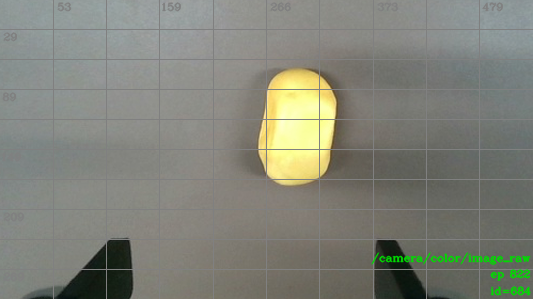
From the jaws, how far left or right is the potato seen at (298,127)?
That's 24 millimetres right.

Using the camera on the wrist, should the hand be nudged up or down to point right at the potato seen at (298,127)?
Up from the camera's view.

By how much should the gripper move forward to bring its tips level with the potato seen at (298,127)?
142 millimetres ahead.

